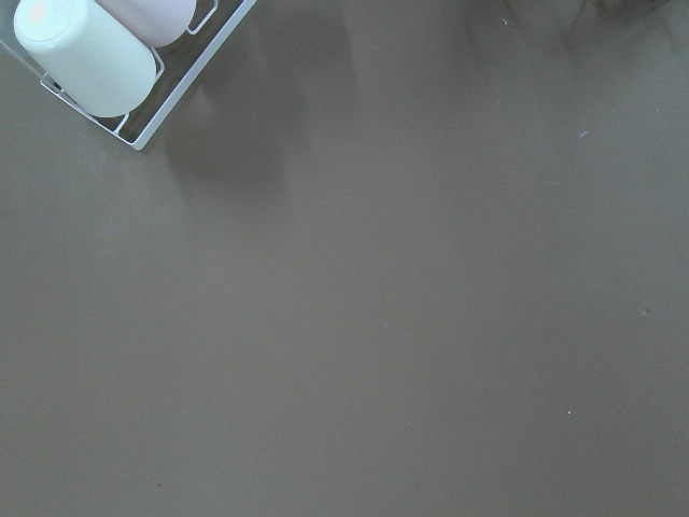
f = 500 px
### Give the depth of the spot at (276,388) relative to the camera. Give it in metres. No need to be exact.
0.43 metres.

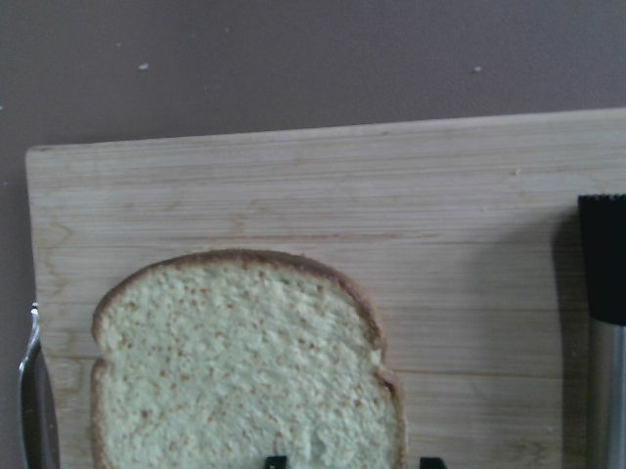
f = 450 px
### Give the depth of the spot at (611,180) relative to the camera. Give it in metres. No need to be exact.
0.15 metres.

